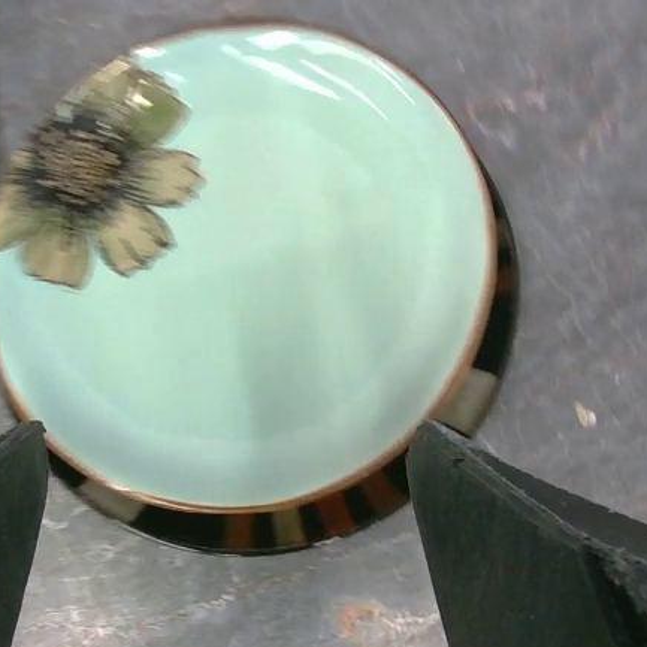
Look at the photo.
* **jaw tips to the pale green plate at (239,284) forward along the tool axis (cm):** 10.8
